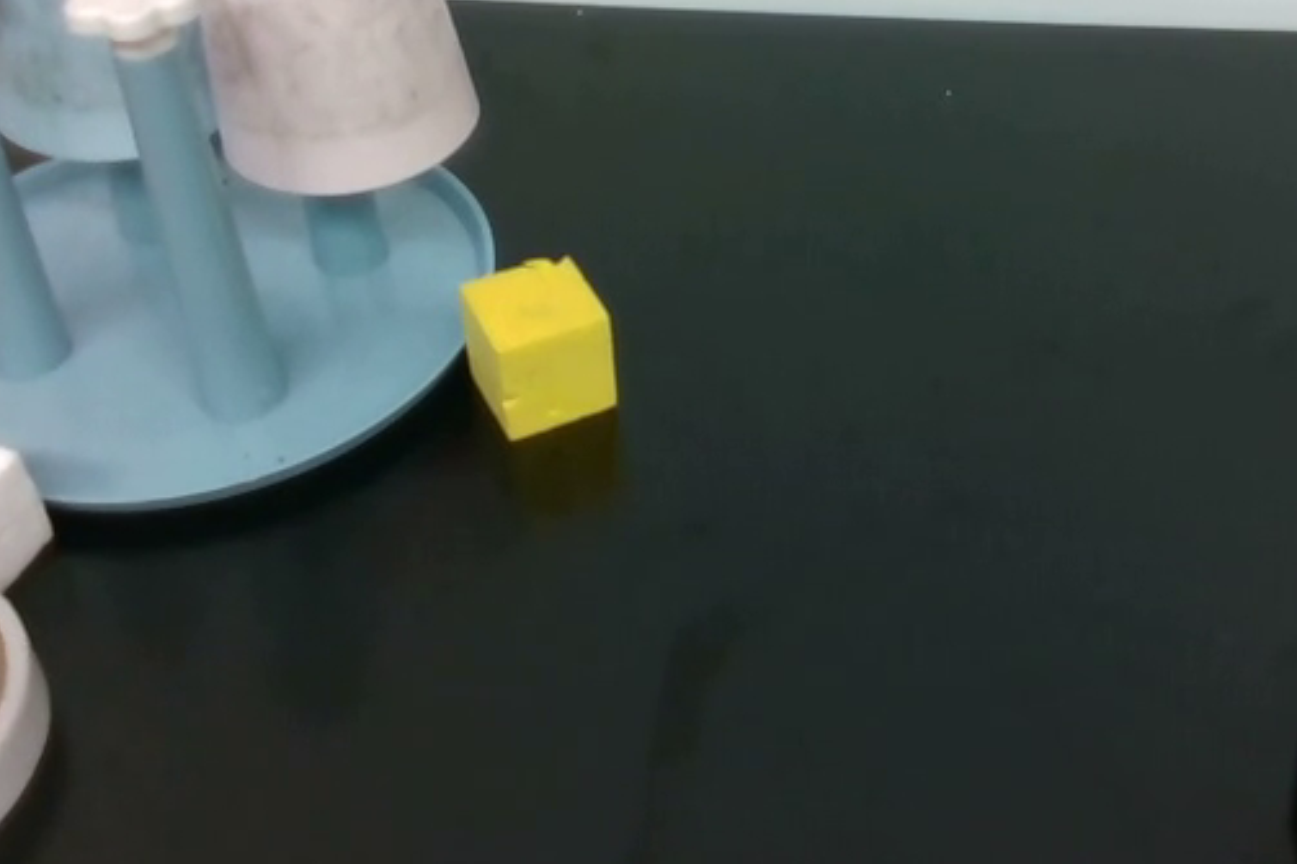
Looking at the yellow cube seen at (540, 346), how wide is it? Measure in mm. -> 38 millimeters
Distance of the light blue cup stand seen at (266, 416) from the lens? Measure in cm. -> 38.9 centimeters
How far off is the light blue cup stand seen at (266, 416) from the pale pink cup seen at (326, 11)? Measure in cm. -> 10.2 centimeters
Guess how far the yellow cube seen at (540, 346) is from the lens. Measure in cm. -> 38.1 centimeters
